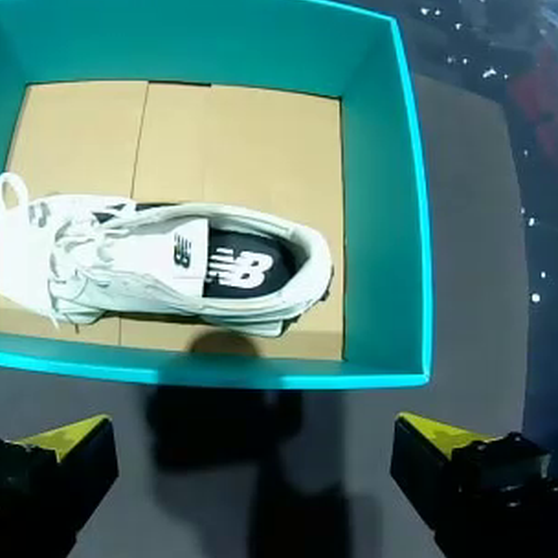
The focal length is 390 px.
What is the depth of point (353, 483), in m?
0.355
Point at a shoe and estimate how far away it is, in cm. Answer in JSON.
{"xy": [76, 259], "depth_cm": 24.6}
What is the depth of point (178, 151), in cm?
36.0
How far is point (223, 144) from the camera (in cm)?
36.8
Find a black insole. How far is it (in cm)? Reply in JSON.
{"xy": [252, 265], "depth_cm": 30.6}
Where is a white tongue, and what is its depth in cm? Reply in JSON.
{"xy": [169, 250], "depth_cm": 25.4}
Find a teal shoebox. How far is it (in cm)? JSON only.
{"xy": [125, 30], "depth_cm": 28.4}
